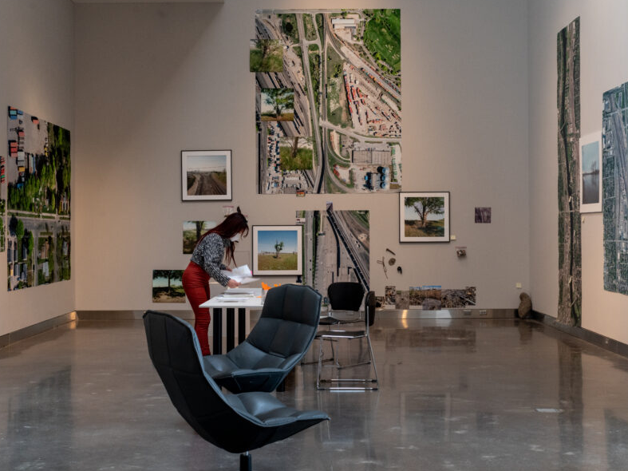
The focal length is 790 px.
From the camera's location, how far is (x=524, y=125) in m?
12.2

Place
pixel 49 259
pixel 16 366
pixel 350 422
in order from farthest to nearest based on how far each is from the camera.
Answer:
pixel 49 259 → pixel 16 366 → pixel 350 422

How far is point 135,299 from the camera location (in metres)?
12.2

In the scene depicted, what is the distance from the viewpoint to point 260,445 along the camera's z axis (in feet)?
12.3

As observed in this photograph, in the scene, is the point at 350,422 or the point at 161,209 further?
the point at 161,209

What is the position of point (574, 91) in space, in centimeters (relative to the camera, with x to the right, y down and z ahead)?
(330, -183, 1005)

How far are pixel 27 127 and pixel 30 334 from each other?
2.66 metres

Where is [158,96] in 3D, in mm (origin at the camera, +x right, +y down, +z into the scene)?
(-2392, -2128, 12134)

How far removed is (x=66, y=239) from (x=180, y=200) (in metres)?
1.77

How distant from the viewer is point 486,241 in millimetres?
12120

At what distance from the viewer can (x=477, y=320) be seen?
11.9 meters

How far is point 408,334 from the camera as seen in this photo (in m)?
10.5

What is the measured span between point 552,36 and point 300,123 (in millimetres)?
3826

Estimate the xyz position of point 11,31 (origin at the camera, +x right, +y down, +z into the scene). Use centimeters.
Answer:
(-367, -247, 955)

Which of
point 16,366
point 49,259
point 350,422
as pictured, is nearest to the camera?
point 350,422

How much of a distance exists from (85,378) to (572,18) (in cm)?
735

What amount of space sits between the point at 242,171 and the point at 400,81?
109 inches

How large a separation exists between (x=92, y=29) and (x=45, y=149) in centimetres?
251

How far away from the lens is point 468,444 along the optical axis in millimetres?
4968

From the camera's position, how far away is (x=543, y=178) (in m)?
11.5

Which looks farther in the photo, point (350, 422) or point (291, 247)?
point (291, 247)

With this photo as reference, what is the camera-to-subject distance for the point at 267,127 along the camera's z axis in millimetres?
12055
